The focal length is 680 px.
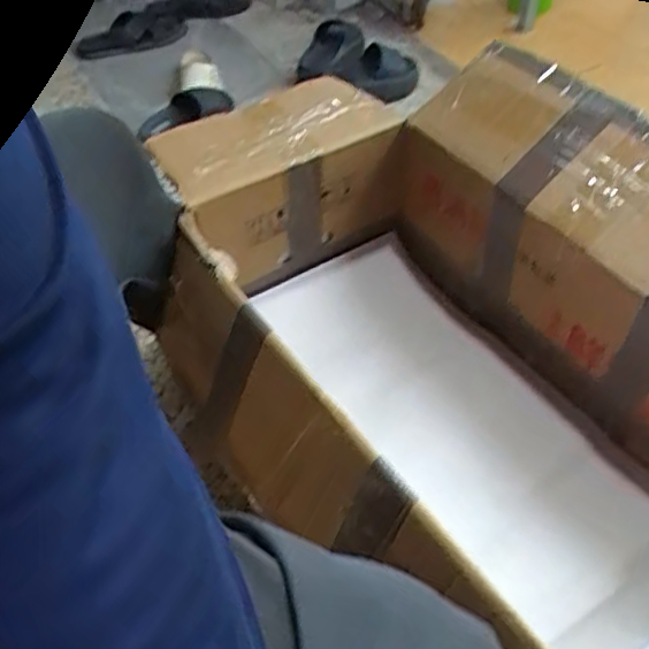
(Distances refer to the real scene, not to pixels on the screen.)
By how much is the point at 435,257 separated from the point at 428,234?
0.108 ft

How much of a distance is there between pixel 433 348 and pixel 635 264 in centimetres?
26.4

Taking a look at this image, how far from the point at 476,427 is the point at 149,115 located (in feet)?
3.237

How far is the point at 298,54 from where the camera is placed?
4.598 feet

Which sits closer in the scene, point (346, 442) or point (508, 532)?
point (346, 442)

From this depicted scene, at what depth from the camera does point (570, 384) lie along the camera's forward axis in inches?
30.78

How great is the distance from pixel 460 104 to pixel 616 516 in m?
0.467

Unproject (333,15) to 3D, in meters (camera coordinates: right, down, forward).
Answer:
(0.018, -0.637, 1.398)

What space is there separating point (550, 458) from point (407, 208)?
0.348 m

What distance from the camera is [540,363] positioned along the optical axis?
0.806 meters

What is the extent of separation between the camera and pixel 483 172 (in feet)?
2.490

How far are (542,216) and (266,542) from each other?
0.473 meters

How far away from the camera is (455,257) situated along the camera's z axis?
838mm

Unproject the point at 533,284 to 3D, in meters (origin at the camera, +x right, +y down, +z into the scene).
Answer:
(0.224, -0.043, 0.726)

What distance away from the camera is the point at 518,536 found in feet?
2.464

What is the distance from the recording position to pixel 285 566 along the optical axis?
13.15 inches

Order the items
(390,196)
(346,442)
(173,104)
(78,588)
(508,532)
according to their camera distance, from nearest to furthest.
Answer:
(78,588) < (346,442) < (508,532) < (390,196) < (173,104)

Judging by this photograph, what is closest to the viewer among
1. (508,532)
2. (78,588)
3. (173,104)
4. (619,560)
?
(78,588)

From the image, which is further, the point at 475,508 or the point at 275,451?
the point at 475,508

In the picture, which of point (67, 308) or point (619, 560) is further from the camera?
point (619, 560)

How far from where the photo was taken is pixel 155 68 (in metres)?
1.461

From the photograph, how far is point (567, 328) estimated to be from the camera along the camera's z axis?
73.3 centimetres

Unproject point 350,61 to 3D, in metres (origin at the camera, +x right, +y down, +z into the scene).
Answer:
(0.051, -0.521, 1.342)
